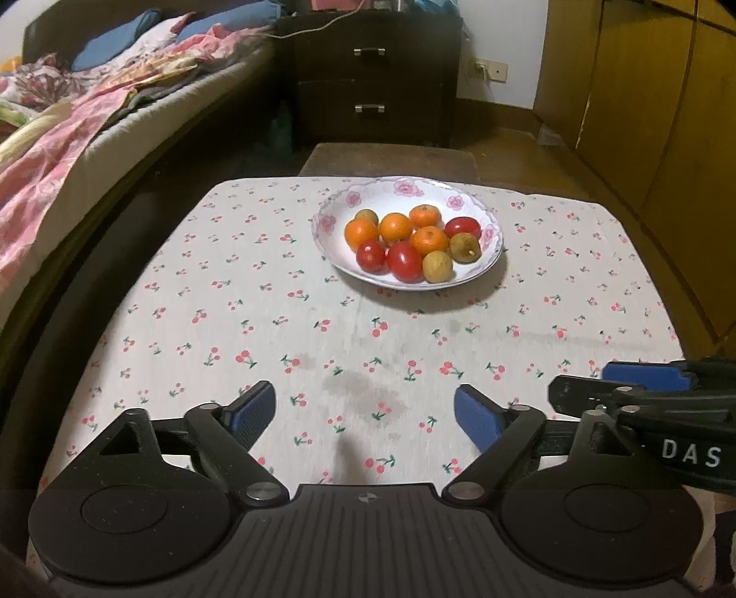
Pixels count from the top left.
the spot at pixel <488, 95> distance from lens	1249 mm.
the spot at pixel <467, 124> distance from lens	1323 mm.
the spot at pixel <445, 125> distance from lens	1022 mm.
the spot at pixel <428, 71> distance from lens	879 mm.
the spot at pixel <324, 472> distance from lens	210 mm.
